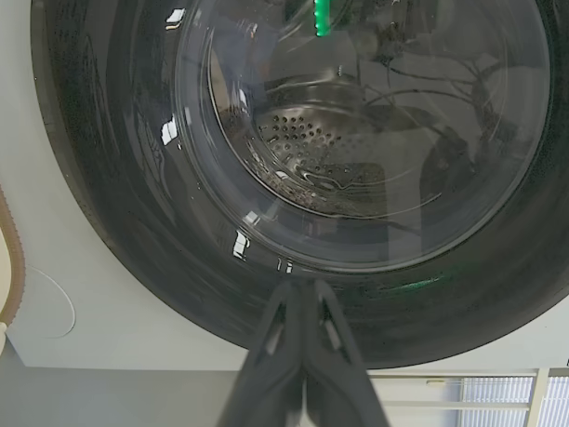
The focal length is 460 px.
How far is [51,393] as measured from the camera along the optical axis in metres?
0.660

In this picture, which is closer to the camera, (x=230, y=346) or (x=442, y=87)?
(x=442, y=87)

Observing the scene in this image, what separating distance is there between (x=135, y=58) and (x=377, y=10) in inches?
7.39

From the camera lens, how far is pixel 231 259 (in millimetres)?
409

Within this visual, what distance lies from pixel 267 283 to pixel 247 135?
13.4 cm

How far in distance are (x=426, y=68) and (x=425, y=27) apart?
0.031 metres

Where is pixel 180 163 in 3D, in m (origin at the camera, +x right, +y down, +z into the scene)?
(-0.088, -0.042, 0.389)

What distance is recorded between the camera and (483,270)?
14.68 inches

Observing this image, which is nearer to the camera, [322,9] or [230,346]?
[322,9]

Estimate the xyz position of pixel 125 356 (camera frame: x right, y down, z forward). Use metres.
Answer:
(-0.184, 0.166, 0.534)

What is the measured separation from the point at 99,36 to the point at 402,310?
324 millimetres

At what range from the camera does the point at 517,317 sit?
14.65 inches

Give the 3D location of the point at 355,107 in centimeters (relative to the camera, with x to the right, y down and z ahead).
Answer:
(5.8, -8.8, 37.4)

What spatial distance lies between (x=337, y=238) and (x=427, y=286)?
9.2 cm

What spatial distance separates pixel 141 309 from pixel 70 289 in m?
0.080

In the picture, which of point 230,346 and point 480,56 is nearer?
point 480,56

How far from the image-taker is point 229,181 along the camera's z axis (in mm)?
417

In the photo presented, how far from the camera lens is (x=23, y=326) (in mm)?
538

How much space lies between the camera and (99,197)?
1.262 ft

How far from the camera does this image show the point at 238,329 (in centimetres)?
41.7

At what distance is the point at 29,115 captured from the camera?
40.0 cm
